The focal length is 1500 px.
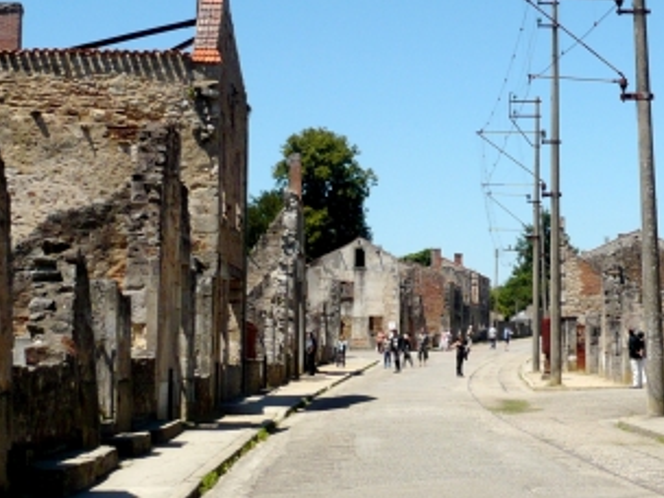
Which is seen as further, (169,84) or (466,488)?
(169,84)

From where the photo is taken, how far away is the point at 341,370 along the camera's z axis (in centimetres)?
5909

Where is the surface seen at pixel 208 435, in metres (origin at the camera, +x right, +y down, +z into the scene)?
(-1.89, 2.89, 23.82)

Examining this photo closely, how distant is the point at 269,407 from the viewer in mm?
31829

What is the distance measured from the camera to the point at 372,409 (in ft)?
104

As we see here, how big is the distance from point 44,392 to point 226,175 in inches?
741

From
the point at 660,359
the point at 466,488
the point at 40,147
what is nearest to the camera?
the point at 466,488

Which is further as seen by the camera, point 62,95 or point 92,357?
point 62,95

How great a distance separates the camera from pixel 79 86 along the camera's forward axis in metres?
32.2

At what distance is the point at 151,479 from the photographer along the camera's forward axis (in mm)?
16973

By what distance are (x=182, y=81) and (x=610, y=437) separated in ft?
44.4

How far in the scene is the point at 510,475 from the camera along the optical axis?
16870 mm

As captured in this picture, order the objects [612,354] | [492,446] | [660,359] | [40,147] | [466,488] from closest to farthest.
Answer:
[466,488], [492,446], [660,359], [40,147], [612,354]

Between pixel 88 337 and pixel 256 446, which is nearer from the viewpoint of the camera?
pixel 88 337

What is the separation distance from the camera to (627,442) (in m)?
22.3

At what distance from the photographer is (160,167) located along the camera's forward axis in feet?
81.8

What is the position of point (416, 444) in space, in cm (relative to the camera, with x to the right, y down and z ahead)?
(122, 281, 2166)

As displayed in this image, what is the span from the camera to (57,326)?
57.2 feet

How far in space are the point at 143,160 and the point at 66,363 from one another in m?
8.96

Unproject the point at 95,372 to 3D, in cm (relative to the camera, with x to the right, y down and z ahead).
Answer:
(-277, 145, 1820)

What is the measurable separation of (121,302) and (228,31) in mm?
16432

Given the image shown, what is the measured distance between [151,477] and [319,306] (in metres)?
53.1

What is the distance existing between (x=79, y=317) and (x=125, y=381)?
10.0ft
